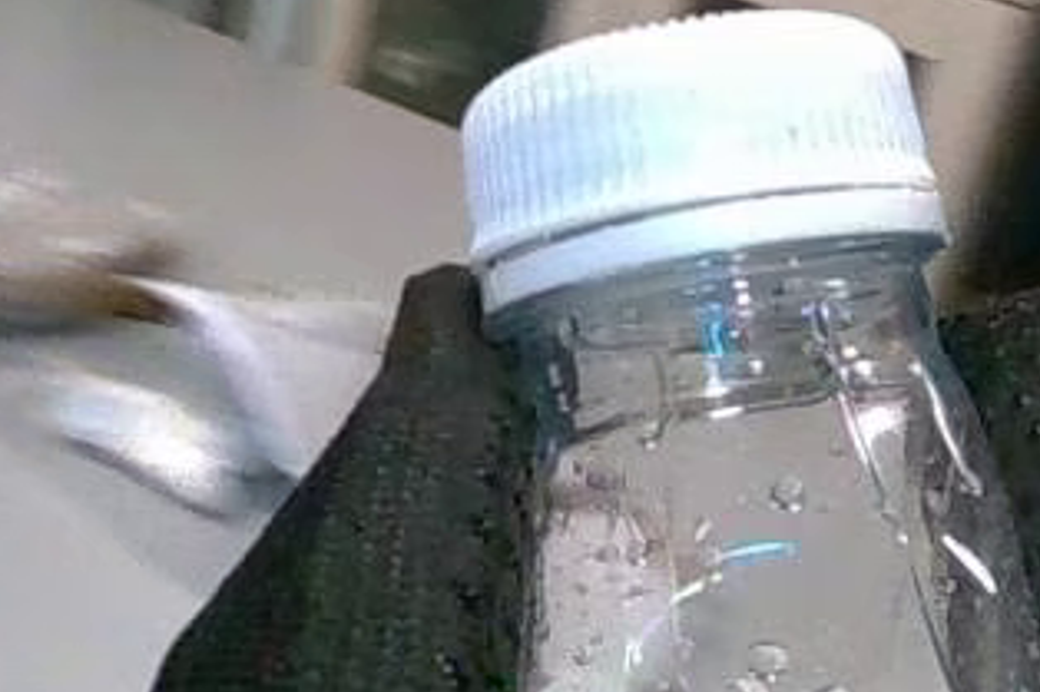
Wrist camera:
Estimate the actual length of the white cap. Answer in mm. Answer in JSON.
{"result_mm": 30}
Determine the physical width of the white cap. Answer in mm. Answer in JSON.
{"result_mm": 15}
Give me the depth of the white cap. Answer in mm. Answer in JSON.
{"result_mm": 81}
